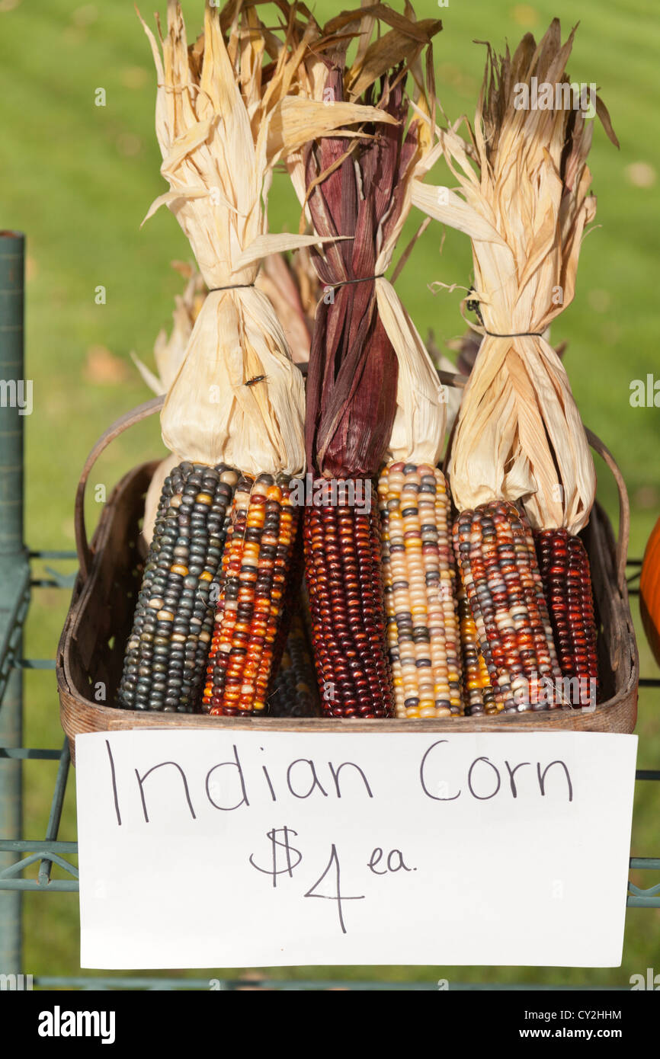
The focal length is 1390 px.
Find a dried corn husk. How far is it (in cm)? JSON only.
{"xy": [519, 286], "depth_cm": 74.0}
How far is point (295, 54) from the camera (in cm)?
71.4
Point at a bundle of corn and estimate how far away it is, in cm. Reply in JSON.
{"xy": [363, 353], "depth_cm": 73.9}
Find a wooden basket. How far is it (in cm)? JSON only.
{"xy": [120, 596], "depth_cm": 82.9}
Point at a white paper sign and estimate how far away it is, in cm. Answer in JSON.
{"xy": [352, 849], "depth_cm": 66.7}
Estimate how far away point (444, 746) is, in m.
0.669
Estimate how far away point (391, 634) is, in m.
0.741
